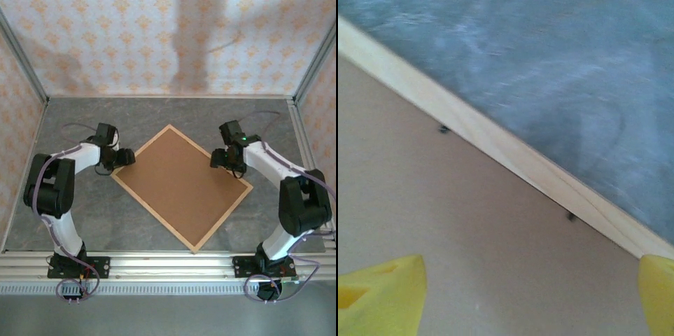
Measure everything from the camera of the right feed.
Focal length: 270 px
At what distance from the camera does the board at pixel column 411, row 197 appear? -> 16.3 centimetres
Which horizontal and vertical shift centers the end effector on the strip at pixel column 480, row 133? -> left 2.9 centimetres and up 2.2 centimetres
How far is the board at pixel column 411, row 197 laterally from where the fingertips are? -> left 7.2 centimetres
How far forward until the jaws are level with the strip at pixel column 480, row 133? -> 7.6 centimetres
